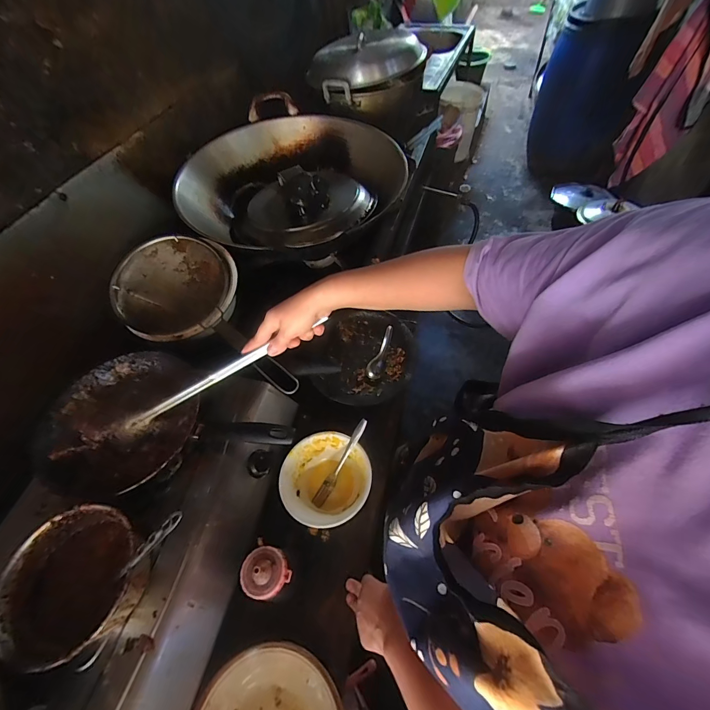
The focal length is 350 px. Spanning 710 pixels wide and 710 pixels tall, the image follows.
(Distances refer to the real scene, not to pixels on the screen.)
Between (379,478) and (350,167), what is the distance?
0.967 m

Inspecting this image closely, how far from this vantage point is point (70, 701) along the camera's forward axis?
46.4cm

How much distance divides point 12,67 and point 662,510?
97.4cm

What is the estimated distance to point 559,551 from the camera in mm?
217

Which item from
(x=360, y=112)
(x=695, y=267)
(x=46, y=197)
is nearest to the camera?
(x=695, y=267)

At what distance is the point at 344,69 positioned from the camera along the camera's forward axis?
1.021 m

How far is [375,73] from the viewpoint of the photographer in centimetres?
103.2

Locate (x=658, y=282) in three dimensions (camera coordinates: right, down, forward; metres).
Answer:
(0.183, -0.044, 0.207)

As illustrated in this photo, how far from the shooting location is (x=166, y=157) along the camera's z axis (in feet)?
2.850

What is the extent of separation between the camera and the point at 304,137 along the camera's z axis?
105.6cm

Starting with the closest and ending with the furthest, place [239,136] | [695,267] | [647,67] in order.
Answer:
[695,267]
[239,136]
[647,67]

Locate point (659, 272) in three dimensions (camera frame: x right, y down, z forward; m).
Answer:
(0.184, -0.050, 0.207)

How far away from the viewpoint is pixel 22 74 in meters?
0.578

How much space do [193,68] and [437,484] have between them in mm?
1136

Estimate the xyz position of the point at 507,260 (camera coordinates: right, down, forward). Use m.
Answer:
(0.160, -0.099, 0.362)

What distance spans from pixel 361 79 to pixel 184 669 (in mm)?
1387

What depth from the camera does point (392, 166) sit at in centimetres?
113.5

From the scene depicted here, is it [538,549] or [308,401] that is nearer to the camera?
[538,549]

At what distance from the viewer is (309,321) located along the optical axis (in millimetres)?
481

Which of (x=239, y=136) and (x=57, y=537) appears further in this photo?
(x=239, y=136)

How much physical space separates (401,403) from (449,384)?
103.2 cm

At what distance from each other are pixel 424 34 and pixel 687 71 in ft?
4.951

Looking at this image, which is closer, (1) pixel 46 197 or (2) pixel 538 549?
(2) pixel 538 549
